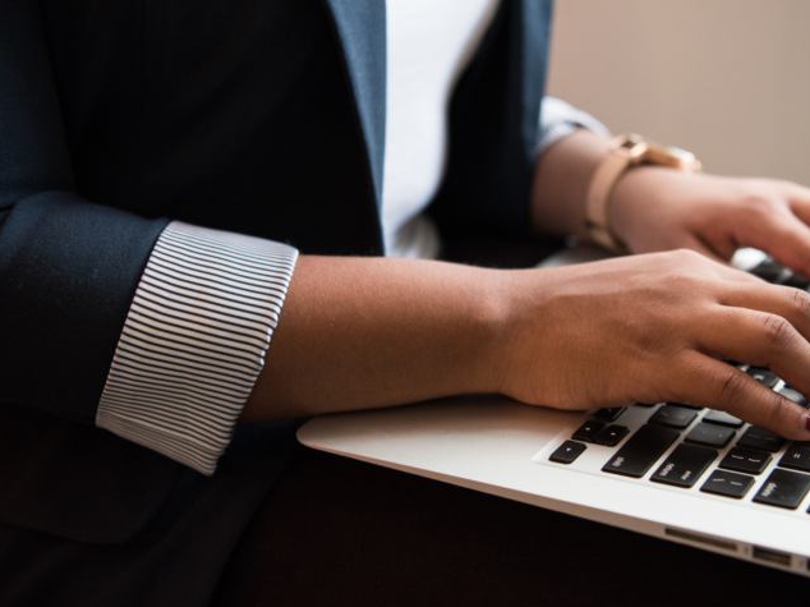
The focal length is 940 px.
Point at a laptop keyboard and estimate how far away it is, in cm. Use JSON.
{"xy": [760, 447], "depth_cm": 35.8}
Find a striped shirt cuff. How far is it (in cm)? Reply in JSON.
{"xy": [194, 340], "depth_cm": 38.3}
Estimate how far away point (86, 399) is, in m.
0.391
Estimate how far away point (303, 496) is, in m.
0.424
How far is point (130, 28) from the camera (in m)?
0.410
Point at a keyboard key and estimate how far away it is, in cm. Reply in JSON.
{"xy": [640, 451], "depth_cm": 36.2}
